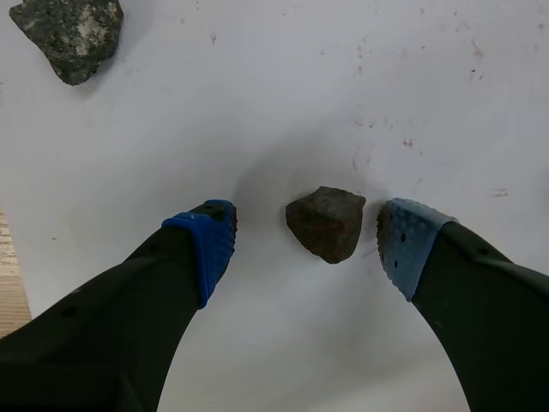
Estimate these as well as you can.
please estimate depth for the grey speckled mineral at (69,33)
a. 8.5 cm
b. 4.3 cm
a
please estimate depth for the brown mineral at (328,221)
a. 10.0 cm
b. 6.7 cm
a
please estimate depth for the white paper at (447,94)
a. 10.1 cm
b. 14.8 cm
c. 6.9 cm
a
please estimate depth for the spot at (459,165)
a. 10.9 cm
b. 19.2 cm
a
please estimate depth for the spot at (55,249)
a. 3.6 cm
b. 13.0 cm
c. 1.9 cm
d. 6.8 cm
b
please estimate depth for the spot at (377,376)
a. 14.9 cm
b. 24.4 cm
a
